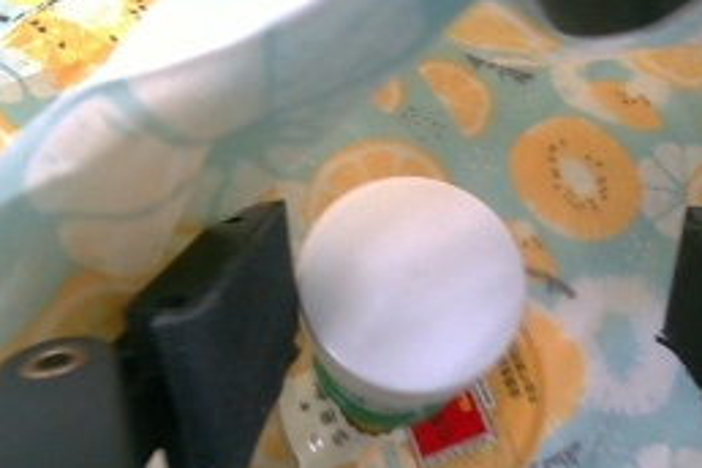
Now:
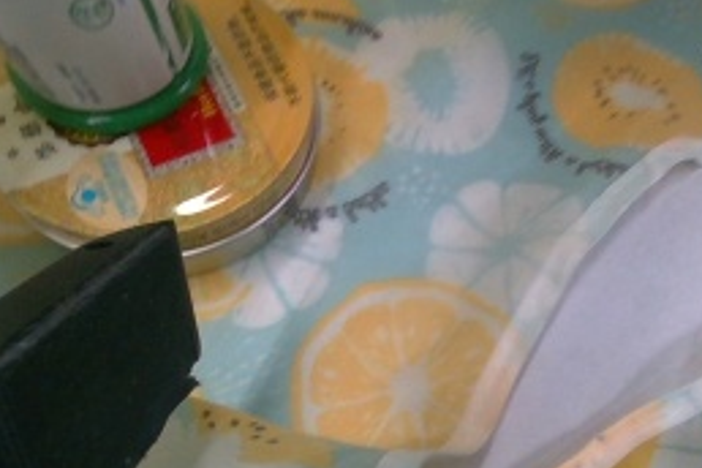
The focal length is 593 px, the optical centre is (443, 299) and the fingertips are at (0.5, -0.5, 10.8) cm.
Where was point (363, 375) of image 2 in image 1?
out of view
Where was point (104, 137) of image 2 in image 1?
[384, 426]
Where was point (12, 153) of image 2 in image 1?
[314, 437]
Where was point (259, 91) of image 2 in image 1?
[505, 387]
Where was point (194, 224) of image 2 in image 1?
out of view
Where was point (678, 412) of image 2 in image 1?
out of view
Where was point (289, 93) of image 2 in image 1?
[528, 391]
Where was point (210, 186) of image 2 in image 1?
out of view
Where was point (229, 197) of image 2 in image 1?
out of view
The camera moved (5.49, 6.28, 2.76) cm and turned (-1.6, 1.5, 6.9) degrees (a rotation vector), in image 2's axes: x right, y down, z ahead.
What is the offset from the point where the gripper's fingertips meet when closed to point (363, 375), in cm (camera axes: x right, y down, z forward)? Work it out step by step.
In image 1: out of view, so can't triangulate
Depth ≈ 13.5 cm
Right of the camera = (x − centre x) × depth ÷ focal length = (363 − 443) × 13.5 ÷ 593 = -1.8 cm
Down from the camera = (y − centre y) × depth ÷ focal length = (375 − 299) × 13.5 ÷ 593 = 1.7 cm
Offset = (right, down, depth) − fingertips = (-1.8, 1.7, 13.5) − (0.5, -0.5, 10.8) = (-2.3, 2.2, 2.7) cm
Would closing now pinch that exact spot? no
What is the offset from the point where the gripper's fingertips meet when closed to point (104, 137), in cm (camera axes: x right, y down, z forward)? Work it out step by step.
In image 1: (384, 426)
Lens distortion: small
Corrected for the turn = (384, 426) rotated by (1.6, -1.5, -6.9) degrees = (383, 416)
Shift in x = 383 − 104 = 279 px
Pixels from centre = 383 − 443 = -60 px
Depth = (focal length × move right − pixels from centre × move ahead) ÷ shift = (593 × 5.49 − (-60) × 2.76) ÷ 279 = (3255.57 − (-165.6)) ÷ 279 = 3421.17 ÷ 279 = 12.3 cm
Right of the camera = (x − centre x) × depth ÷ focal length = (104 − 443) × 12.3 ÷ 593 = -7.0 cm
Down from the camera = (y − centre y) × depth ÷ focal length = (137 − 299) × 12.3 ÷ 593 = -3.4 cm
Offset = (right, down, depth) − fingertips = (-7.0, -3.4, 12.3) − (0.5, -0.5, 10.8) = (-7.5, -2.9, 1.5) cm
Would closing now pinch that exact spot? no
